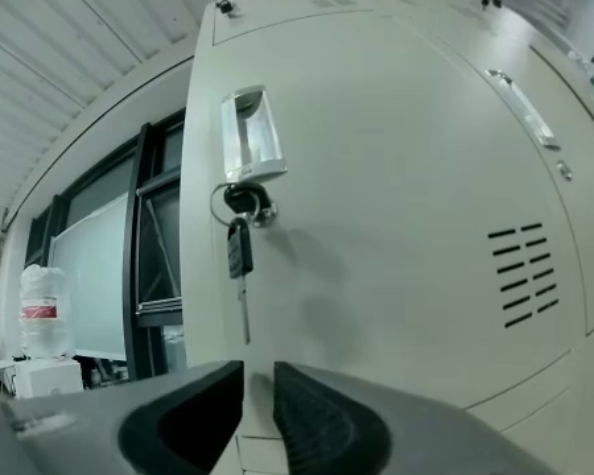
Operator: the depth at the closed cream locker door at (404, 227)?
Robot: 11.7 centimetres
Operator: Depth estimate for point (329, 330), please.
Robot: 10.5 centimetres
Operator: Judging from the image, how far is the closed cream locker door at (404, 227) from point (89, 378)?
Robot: 223.5 centimetres
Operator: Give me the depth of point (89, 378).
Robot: 85.3 centimetres
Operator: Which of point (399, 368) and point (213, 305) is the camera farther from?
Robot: point (213, 305)
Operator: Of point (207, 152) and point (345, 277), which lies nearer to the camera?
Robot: point (345, 277)
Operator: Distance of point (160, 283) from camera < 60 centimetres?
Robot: nope
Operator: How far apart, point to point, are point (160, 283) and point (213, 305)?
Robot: 125.0 centimetres
